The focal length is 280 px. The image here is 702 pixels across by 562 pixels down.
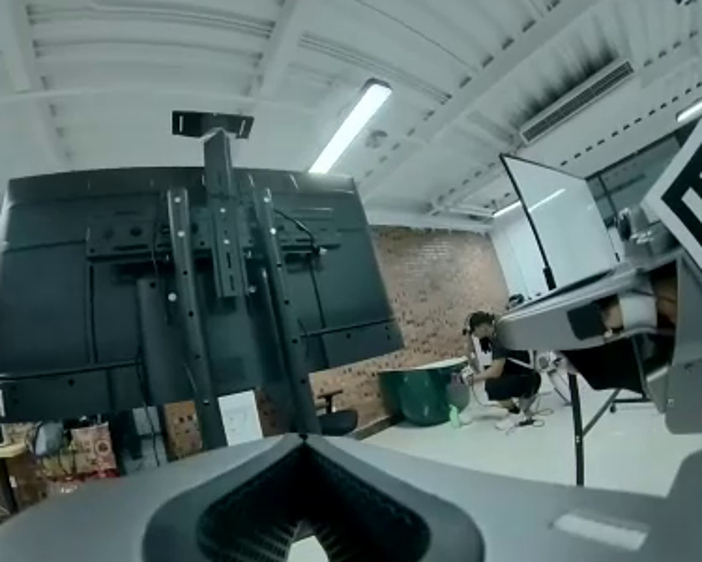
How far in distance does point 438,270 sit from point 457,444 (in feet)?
8.783

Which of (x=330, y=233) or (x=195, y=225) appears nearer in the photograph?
(x=195, y=225)

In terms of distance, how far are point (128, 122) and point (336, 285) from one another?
2.079 m

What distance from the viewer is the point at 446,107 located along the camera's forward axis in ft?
8.040

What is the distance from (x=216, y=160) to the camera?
0.684 meters

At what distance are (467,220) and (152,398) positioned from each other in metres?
5.502

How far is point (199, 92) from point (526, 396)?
11.250 feet

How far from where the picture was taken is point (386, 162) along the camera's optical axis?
10.391 feet

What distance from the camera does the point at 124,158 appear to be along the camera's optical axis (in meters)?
1.818

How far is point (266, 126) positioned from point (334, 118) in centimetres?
54.7

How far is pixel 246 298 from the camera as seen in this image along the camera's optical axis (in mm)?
669

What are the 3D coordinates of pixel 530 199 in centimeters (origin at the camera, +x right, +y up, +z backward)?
(85.0, 38.2, -124.6)

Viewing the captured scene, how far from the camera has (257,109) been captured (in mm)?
1818

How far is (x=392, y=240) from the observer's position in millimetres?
3913

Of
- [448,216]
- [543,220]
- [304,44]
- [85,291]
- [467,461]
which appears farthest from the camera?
[448,216]

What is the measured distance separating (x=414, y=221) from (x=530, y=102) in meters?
2.217

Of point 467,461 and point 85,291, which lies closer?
point 85,291

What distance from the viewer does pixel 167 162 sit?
208.8 centimetres

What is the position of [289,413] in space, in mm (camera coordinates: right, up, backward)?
(-463, -1046, -2049)

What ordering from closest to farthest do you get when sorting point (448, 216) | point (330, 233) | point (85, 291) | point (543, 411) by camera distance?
1. point (85, 291)
2. point (330, 233)
3. point (543, 411)
4. point (448, 216)

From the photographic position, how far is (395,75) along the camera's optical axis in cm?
201.3

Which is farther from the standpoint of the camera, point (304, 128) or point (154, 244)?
point (304, 128)

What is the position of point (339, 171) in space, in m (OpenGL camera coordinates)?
(-0.105, 1.260, -3.163)
